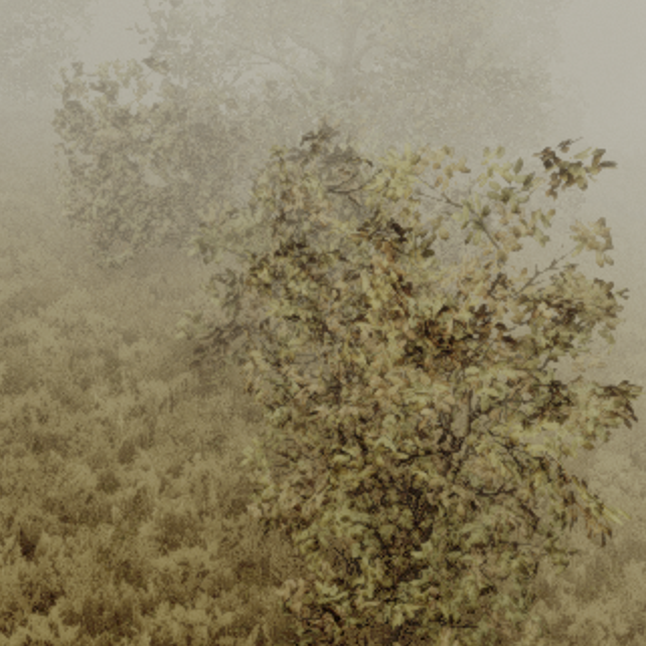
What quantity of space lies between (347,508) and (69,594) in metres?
2.64

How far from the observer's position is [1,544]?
6.37 m

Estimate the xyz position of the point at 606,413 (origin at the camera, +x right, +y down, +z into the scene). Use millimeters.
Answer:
(1481, 451, 3429)

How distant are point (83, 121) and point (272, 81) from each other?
5.68 metres

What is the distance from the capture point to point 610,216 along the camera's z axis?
22383 mm

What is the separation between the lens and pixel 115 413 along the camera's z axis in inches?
319

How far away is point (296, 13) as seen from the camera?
21.1 metres

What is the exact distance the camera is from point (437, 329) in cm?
390

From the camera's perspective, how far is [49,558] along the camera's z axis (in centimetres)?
606

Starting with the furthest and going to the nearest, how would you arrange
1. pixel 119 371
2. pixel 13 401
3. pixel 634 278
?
pixel 634 278 → pixel 119 371 → pixel 13 401

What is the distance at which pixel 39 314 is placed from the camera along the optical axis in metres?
10.0

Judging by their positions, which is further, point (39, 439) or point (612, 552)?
point (39, 439)

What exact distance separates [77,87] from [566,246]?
1341 cm

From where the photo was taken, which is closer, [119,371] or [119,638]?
[119,638]

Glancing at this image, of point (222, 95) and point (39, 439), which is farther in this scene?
point (222, 95)

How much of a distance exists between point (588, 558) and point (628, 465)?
6.30ft

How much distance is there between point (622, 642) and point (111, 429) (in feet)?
19.5

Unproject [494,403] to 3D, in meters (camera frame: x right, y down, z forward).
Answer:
(1.03, 0.46, 3.94)

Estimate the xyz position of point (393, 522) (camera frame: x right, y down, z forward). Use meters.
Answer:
(0.52, 1.43, 4.91)

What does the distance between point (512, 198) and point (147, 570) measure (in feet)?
16.5

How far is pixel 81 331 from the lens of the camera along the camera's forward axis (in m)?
10.6

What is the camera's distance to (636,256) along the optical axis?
675 inches

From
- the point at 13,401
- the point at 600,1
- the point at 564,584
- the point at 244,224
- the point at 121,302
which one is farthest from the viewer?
the point at 600,1
